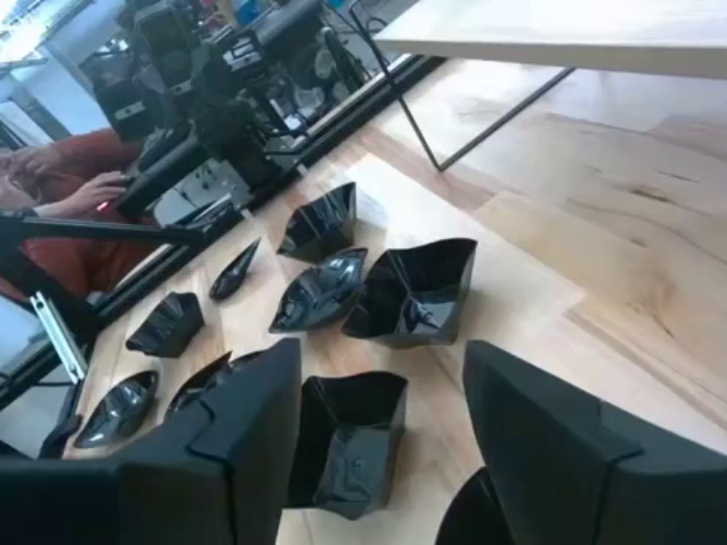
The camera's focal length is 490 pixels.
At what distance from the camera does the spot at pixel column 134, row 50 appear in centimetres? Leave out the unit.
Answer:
51.1
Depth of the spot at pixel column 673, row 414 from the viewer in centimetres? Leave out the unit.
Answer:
22.5
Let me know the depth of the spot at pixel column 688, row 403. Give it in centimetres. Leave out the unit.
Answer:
22.5
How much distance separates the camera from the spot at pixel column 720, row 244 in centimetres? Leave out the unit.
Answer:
27.3
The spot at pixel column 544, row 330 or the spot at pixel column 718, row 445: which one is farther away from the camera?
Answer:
spot at pixel column 544, row 330
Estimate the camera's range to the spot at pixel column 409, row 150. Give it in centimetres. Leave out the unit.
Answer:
60.2
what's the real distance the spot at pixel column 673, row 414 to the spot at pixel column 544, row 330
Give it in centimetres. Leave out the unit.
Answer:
8.0
